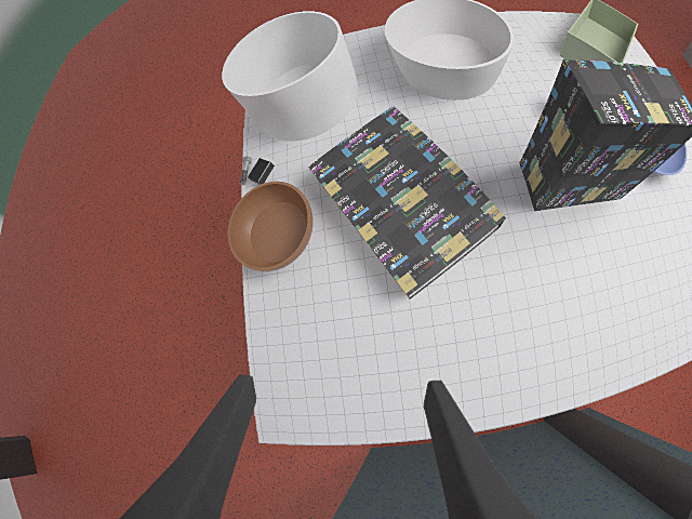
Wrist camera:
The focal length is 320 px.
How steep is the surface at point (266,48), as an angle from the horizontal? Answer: 90 deg.
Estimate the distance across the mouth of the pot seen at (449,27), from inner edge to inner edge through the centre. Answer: 15 cm.
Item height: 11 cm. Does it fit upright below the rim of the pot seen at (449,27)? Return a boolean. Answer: False
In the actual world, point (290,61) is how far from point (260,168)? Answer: 19 cm.
